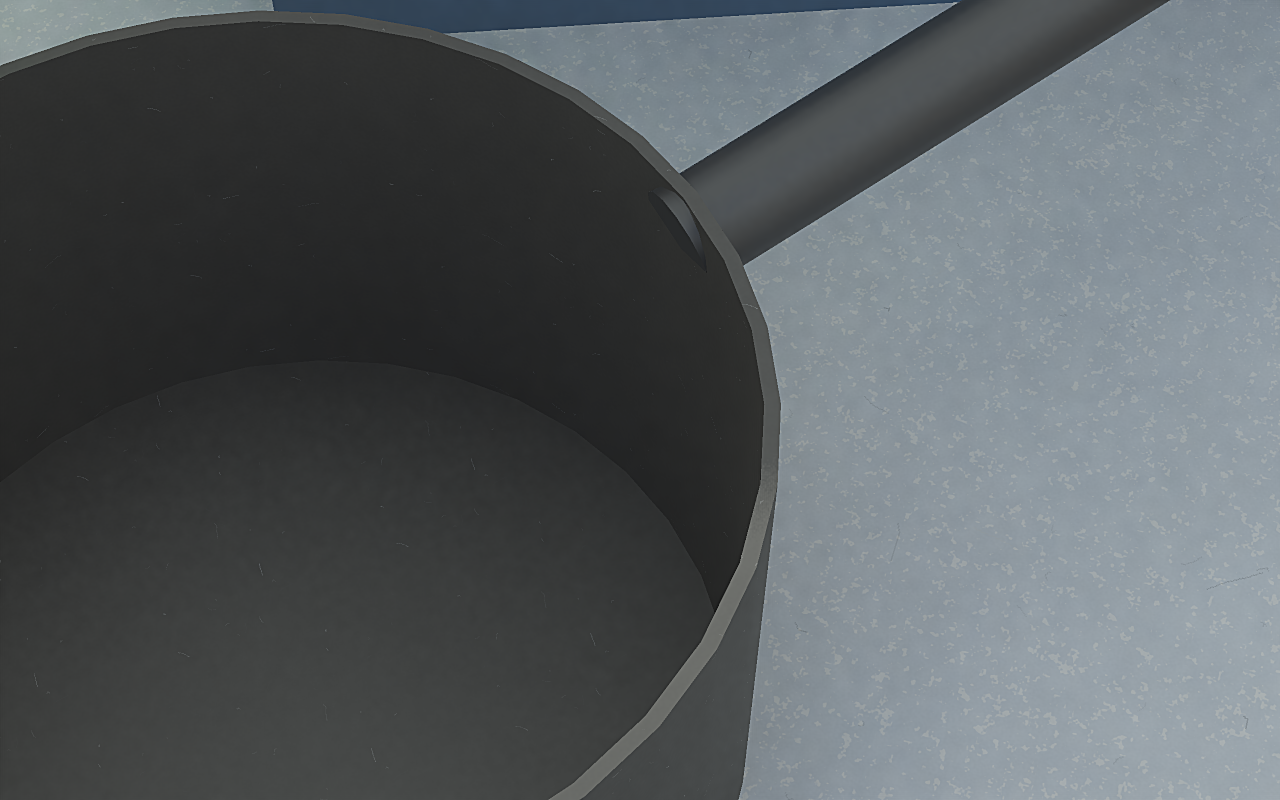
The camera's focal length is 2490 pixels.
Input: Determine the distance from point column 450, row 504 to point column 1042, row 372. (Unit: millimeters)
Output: 144 millimeters or so.
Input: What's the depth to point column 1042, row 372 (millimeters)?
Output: Estimated at 591 millimeters.
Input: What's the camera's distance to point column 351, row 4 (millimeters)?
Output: Looks like 645 millimeters.
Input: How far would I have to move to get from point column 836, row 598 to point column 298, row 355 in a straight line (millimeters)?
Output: I'd say 140 millimeters.
